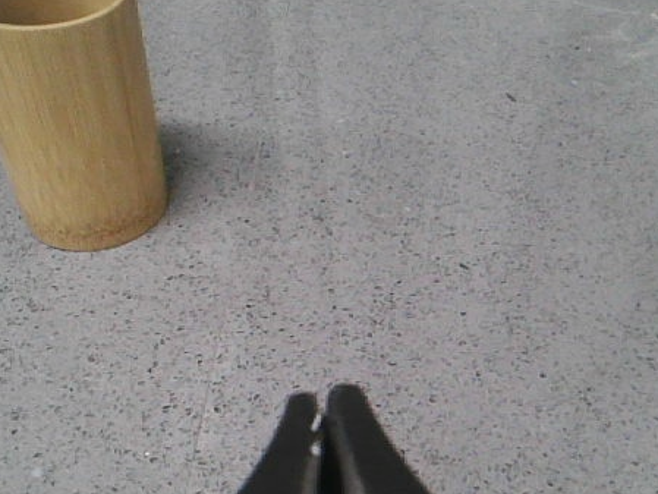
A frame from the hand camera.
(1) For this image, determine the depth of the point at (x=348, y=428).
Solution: 9.7 cm
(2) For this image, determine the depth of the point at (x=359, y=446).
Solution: 9.3 cm
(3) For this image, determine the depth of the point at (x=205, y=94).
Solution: 49.2 cm
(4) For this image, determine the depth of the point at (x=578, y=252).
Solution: 39.7 cm
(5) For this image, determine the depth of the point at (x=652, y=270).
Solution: 39.0 cm
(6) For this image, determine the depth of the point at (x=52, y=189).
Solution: 34.8 cm
